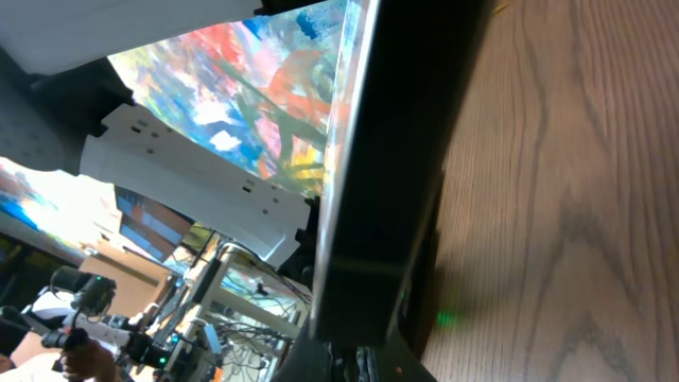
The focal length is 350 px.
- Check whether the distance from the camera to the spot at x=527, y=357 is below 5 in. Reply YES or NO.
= NO
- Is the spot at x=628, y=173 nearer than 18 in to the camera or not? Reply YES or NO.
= YES
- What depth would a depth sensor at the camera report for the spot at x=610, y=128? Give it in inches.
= 12.4
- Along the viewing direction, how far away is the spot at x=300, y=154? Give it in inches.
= 48.6
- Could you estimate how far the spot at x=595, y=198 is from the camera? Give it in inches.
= 11.5
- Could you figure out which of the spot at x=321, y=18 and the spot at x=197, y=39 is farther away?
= spot at x=197, y=39
